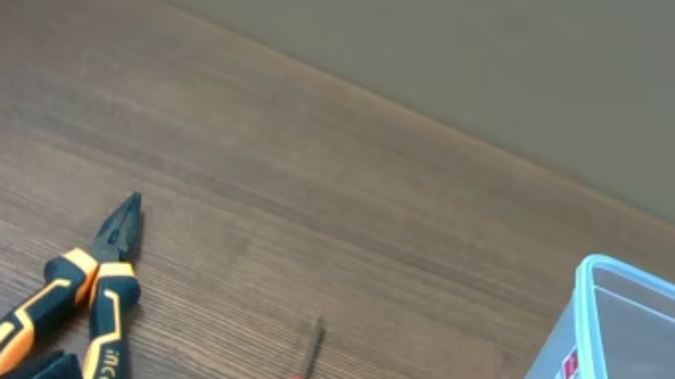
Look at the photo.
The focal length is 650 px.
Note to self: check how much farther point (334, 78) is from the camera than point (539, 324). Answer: I'd say 0.210 metres.
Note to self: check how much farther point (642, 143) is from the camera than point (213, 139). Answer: I'd say 0.129 metres.
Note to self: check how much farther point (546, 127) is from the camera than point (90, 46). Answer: I'd say 0.093 metres.
